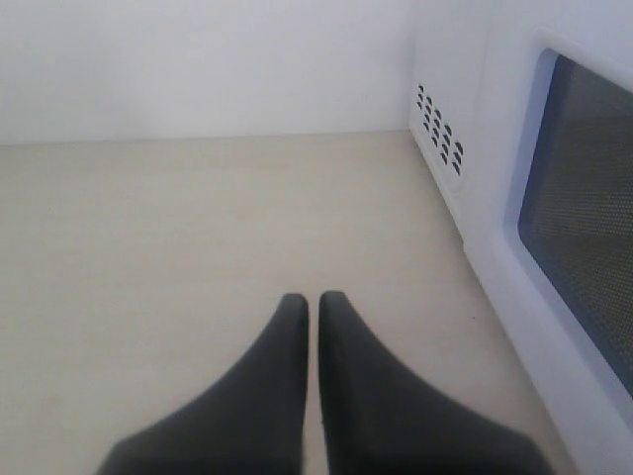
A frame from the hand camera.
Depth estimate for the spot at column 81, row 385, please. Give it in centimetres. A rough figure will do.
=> approximately 31 centimetres
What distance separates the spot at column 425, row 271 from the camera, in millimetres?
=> approximately 395 millimetres
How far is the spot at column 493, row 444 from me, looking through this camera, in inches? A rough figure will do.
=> approximately 2 inches
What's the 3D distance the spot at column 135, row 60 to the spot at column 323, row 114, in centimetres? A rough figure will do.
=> approximately 23 centimetres
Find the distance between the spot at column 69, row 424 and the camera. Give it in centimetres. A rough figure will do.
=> approximately 28 centimetres
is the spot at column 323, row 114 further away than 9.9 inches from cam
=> yes
